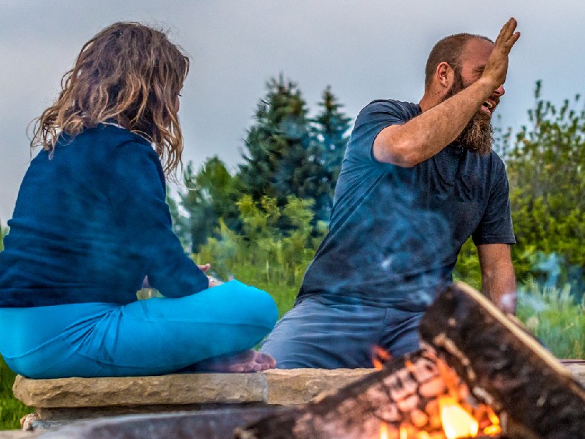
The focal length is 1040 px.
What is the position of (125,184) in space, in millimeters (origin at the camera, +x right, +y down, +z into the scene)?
(-445, -94, 2866)

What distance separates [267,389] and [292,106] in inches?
323

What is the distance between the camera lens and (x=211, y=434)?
7.97ft

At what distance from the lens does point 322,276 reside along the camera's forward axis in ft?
12.4

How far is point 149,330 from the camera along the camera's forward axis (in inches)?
116

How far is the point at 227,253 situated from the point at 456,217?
5.81 meters

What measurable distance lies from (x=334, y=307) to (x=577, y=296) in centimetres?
760

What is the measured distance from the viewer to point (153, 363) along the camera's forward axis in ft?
9.91

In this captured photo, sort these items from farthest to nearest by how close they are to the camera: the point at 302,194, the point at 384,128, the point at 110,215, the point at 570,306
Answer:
the point at 302,194
the point at 570,306
the point at 384,128
the point at 110,215

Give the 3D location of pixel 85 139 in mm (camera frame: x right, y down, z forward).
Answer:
(-564, -218, 2938)

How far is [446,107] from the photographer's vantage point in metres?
3.30

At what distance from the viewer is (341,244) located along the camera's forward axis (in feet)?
12.4

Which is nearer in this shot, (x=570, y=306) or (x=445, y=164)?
(x=445, y=164)

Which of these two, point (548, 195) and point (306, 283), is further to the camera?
point (548, 195)

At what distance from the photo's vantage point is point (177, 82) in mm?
3195

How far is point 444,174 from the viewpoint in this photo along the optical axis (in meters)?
3.78

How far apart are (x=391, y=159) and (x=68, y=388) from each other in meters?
1.27

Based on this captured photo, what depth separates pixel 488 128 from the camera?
3914 millimetres

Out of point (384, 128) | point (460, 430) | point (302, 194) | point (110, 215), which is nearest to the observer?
point (460, 430)

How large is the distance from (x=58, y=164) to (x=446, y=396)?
51.6 inches

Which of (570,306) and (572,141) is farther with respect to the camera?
(572,141)

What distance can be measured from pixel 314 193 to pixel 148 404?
7851 millimetres

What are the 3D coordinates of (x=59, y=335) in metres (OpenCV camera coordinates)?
(-0.64, 0.32, 2.94)
